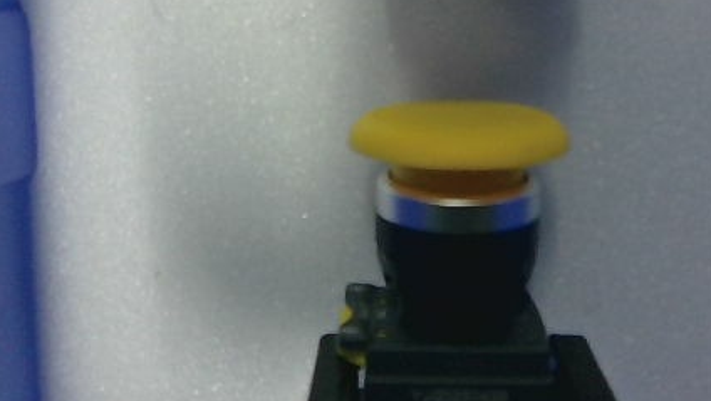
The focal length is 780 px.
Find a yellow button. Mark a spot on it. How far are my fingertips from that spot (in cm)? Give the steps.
Where the fingertips would meet: pixel (463, 379), depth: about 16.0 cm
Yellow button: pixel (445, 135), depth: about 13.6 cm
Ahead = object depth - fingertip depth = 13.6 - 16.0 = -2.4 cm
Right of the fingertips: about -0.5 cm
Down from the fingertips: about -5.1 cm
Total distance = sqrt(ahead^2 + right^2 + down^2) = sqrt((-2.4)^2 + (-0.5)^2 + (-5.1)^2) = 5.7 cm
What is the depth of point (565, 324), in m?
0.166
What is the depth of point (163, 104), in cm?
15.8
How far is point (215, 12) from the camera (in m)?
0.155
